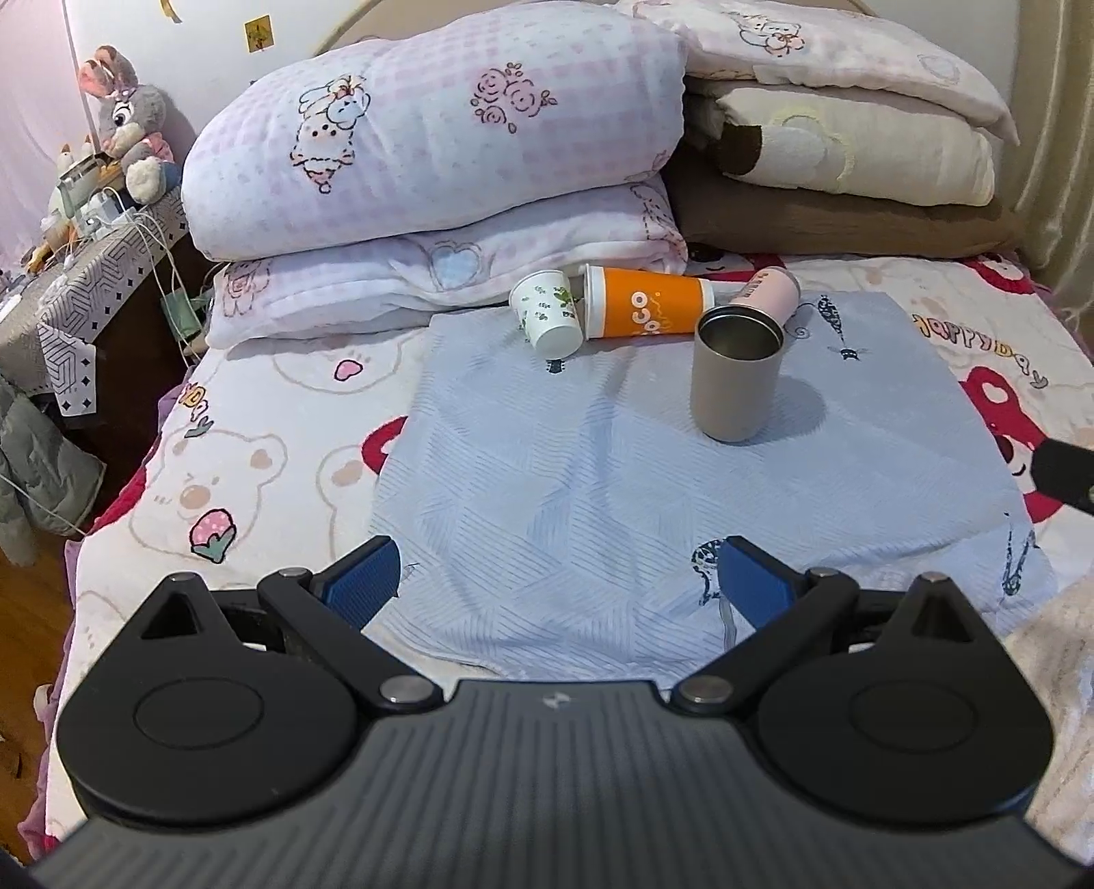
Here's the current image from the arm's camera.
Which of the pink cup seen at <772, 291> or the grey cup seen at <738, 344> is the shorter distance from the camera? grey cup
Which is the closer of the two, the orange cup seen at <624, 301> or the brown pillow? orange cup
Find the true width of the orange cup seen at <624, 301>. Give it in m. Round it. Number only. 0.07
